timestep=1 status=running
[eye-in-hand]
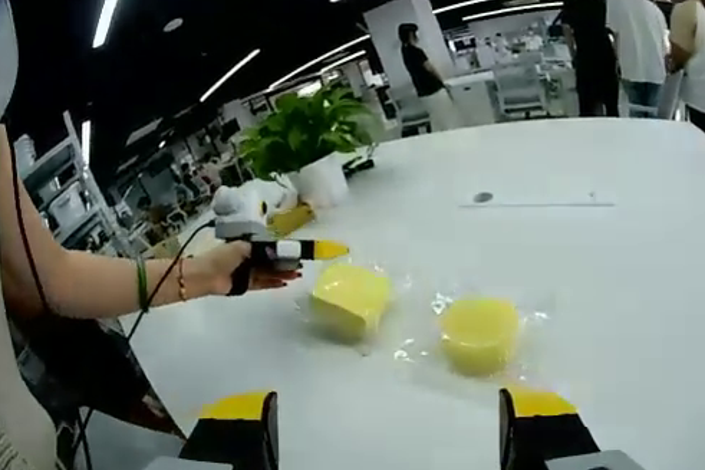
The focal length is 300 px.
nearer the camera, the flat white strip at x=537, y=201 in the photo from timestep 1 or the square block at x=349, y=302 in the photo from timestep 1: The square block.
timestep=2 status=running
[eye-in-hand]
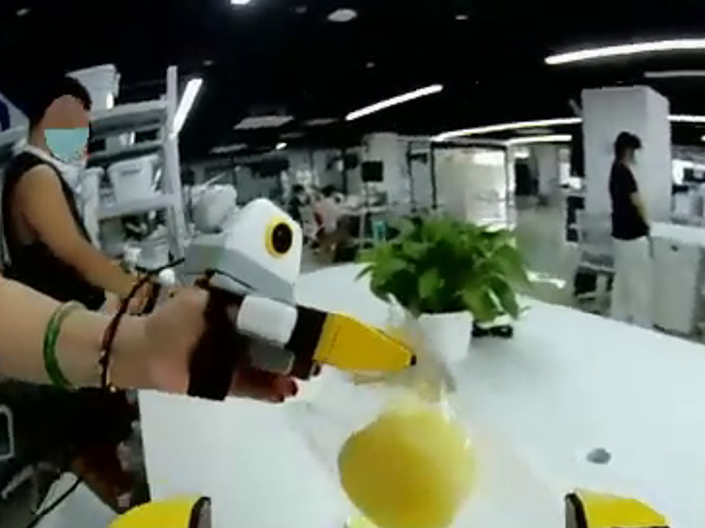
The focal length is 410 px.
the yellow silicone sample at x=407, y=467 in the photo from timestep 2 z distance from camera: 7.9 inches.
